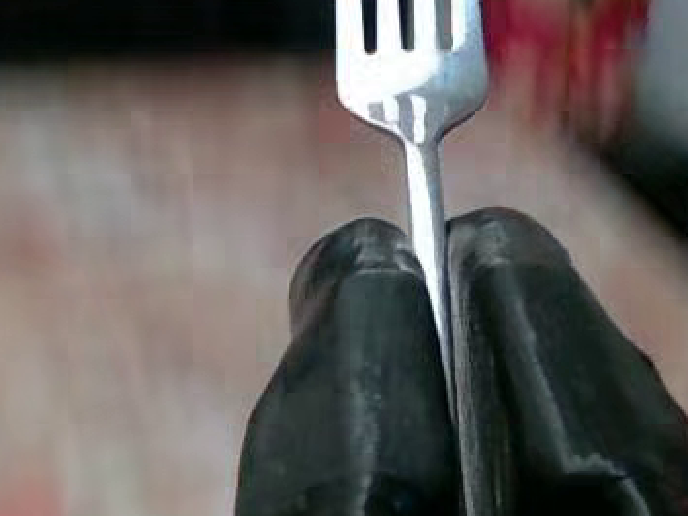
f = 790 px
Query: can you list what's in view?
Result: a fork, two black gripper fingers and a blurry background
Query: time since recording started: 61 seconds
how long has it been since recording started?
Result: 61 seconds
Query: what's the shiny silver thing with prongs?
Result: it's a metal fork.
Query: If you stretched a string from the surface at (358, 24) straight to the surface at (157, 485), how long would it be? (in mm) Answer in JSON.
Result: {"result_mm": 228}
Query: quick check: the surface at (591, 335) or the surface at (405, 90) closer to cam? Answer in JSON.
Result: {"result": "surface at (591, 335)"}
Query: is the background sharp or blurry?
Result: the background is very blurry.
